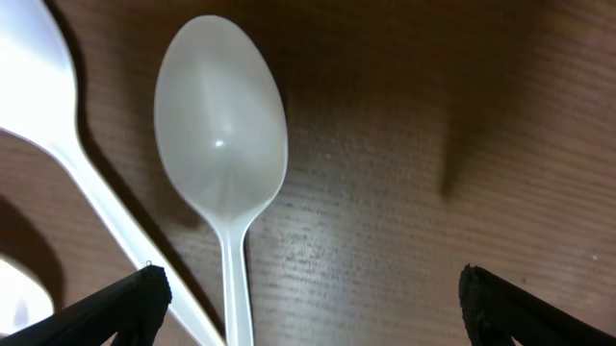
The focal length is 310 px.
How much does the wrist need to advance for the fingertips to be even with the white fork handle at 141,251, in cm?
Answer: around 2 centimetres
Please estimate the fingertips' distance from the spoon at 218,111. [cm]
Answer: around 6 centimetres
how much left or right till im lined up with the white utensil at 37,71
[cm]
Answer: 8 centimetres left
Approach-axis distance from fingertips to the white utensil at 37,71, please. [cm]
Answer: around 2 centimetres
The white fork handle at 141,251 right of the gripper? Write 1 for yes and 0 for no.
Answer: 0
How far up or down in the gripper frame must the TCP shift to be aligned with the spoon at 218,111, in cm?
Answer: 5 centimetres up
